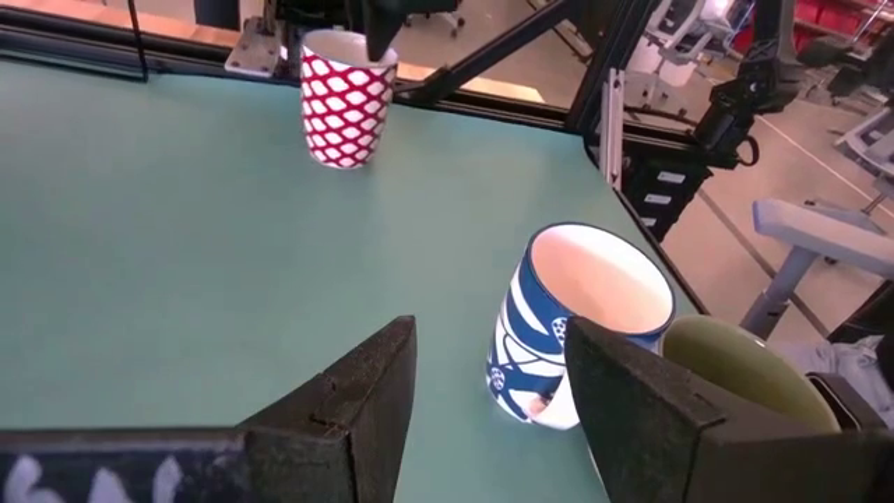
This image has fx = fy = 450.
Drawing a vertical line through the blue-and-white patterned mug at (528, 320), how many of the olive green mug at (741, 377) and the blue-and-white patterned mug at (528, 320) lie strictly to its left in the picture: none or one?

none

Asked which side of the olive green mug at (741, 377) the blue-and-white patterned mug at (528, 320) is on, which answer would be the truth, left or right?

left

